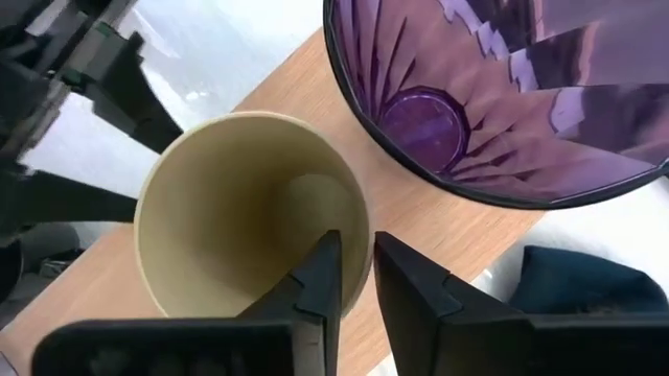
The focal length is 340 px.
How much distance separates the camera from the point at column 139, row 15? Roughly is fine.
Looks like 41 cm.

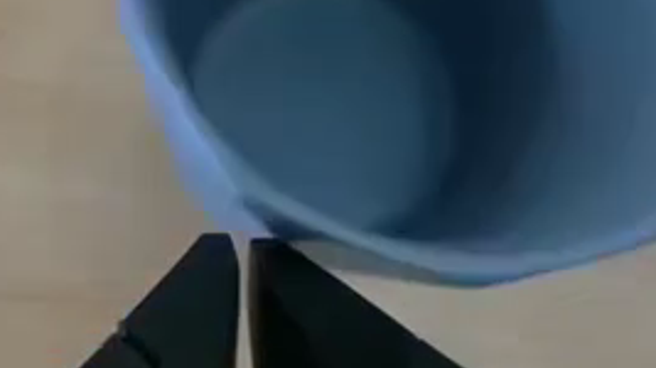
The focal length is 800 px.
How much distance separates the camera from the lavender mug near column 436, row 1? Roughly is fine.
Looks like 19 cm.

